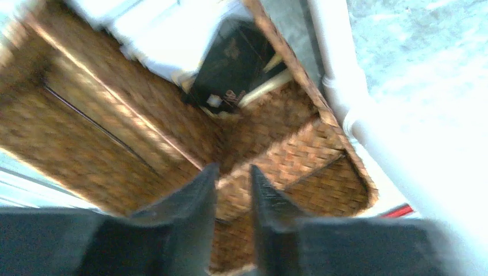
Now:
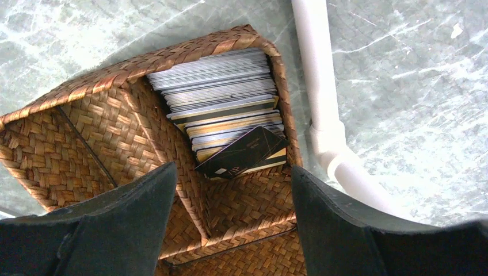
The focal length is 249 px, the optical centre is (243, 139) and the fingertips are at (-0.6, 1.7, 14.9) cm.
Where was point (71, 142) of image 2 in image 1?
[70, 115]
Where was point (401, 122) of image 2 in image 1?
[442, 65]
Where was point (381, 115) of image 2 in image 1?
[414, 59]
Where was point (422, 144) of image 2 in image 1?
[470, 92]
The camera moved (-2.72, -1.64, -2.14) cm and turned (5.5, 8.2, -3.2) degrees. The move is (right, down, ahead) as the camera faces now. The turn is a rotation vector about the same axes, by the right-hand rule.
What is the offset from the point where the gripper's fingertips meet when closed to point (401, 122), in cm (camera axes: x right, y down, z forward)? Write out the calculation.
Same point in image 1: (442, 65)
Lens distortion: small
With the camera's turn undone = (442, 65) rotated by (-5.5, -8.2, 3.2) degrees = (389, 105)
Shift in y = 105 - 122 = -17 px
Pixels from centre = 105 - 139 = -34 px
Depth = (focal length * move down - pixels from centre * move ahead) / shift = (249 * (-1.64) - (-34) * (-2.14)) / (-17) = (-408.36 - 72.76) / (-17) = -481.12 / (-17) = 28.3 cm
Right of the camera ~ 18.2 cm
Down from the camera ~ -2.0 cm
Offset = (right, down, depth) - fingertips = (18.2, -2.0, 28.3) - (-0.6, 1.7, 14.9) = (18.8, -3.7, 13.4) cm
Between the fingers? no
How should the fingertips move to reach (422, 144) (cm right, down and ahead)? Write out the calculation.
Same point in image 1: (470, 92)
Lens distortion: small
With the camera's turn undone = (470, 92) rotated by (-5.5, -8.2, 3.2) degrees = (411, 130)
Shift in y = 130 - 144 = -14 px
Pixels from centre = 130 - 139 = -9 px
Depth = (focal length * move down - pixels from centre * move ahead) / shift = (249 * (-1.64) - (-9) * (-2.14)) / (-14) = (-408.36 - 19.26) / (-14) = -427.62 / (-14) = 30.5 cm
Right of the camera ~ 22.2 cm
Down from the camera ~ 0.6 cm
Offset = (right, down, depth) - fingertips = (22.2, 0.6, 30.5) - (-0.6, 1.7, 14.9) = (22.8, -1.1, 15.6) cm
Between the fingers? no
